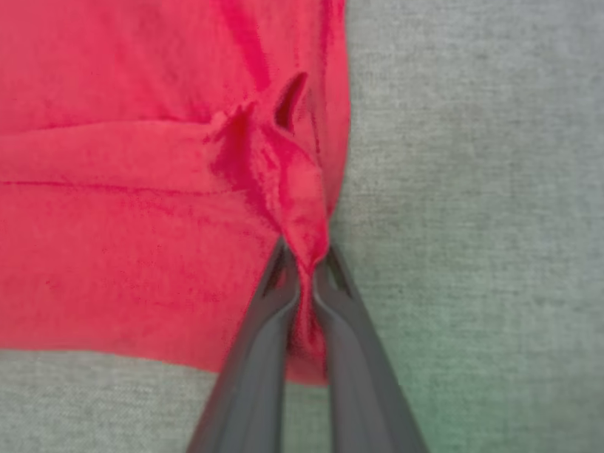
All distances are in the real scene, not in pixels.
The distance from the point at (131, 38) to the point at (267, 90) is 2 inches.
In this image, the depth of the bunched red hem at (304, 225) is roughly 4 inches.
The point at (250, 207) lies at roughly 4 inches from the camera.
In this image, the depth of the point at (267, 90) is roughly 4 inches.
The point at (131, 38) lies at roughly 4 inches from the camera.
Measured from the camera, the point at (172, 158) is 4 inches away.
